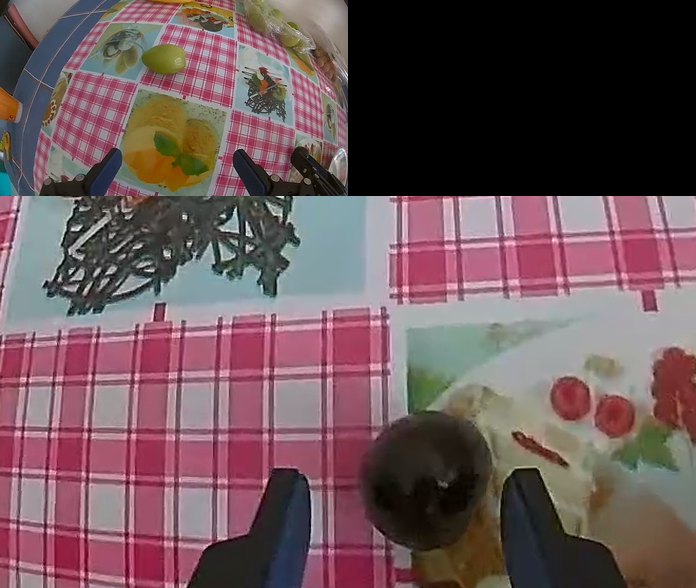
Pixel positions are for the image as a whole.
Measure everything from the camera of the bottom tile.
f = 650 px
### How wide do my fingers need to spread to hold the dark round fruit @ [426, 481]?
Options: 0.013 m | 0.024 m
0.024 m

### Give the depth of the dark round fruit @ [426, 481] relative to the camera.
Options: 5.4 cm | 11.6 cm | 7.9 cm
11.6 cm

